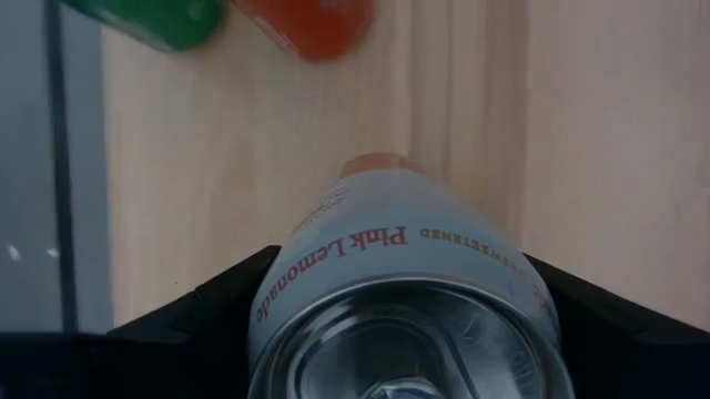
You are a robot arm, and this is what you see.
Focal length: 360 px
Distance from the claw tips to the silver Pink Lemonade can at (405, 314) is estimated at 5.1 centimeters.
